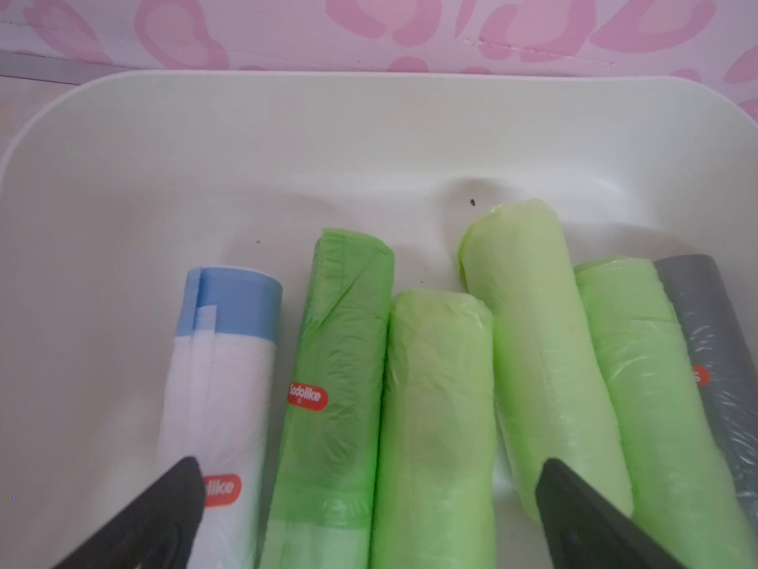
the pale green roll at (555, 411) lateral offset from jaws - right by 85 mm
L/R offset to the grey roll at (742, 420) - right by 187 mm
depth at the grey roll at (742, 420) - 171 mm
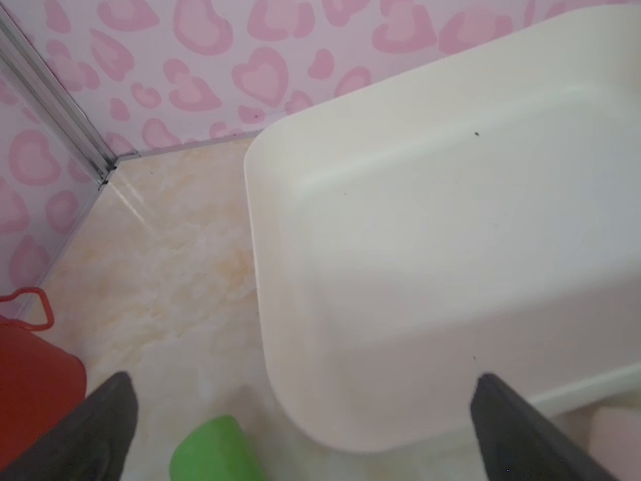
the light green roll at (215, 471) lateral offset from jaws - left by 47 mm
depth at the light green roll at (215, 471) - 186 mm
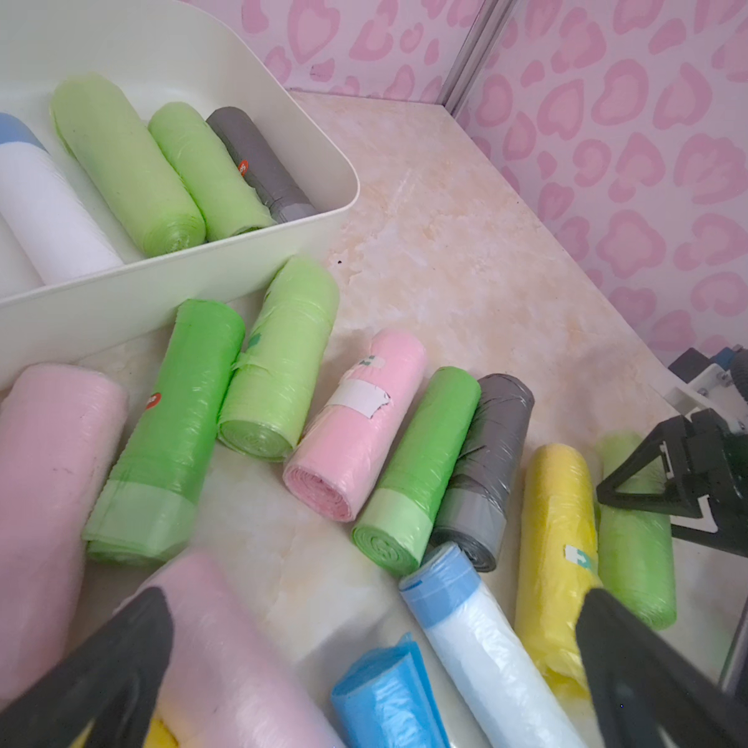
the green roll at (393, 531) lateral offset from jaws - right by 11 mm
depth at the green roll at (393, 531) - 240 mm
